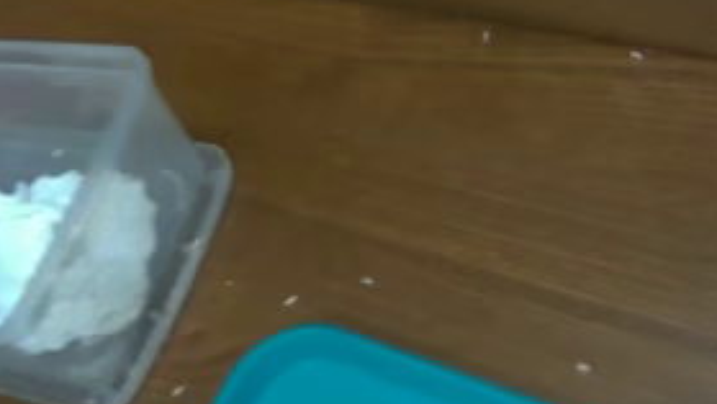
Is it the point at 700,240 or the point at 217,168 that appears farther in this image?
the point at 217,168

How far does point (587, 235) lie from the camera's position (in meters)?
0.441

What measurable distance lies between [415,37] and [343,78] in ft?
0.178

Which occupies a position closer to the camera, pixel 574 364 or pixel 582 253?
pixel 574 364

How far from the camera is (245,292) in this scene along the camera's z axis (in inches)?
19.38

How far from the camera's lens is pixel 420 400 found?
415mm

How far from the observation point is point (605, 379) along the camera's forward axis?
1.295 feet

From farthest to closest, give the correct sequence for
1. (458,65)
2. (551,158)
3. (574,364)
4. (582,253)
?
(458,65), (551,158), (582,253), (574,364)

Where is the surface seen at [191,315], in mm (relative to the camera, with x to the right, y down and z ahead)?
(-100, 68, 495)

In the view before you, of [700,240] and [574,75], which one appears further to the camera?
[574,75]

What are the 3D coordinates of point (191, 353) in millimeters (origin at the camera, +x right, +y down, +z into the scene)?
(-98, 89, 480)

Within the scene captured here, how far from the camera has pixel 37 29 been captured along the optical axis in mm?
714

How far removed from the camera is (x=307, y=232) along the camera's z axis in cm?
50.3

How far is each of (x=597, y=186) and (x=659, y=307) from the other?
0.080 metres

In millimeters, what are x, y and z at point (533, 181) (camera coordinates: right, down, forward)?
(98, -11, 471)

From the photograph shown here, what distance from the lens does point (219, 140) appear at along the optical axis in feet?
1.871

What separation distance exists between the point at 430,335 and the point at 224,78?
26.3 centimetres

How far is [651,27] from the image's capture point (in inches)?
19.09

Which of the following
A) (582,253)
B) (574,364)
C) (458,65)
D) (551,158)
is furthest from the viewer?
(458,65)

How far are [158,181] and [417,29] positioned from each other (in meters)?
0.200

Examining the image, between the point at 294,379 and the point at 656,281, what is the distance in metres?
0.194

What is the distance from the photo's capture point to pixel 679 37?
479 mm
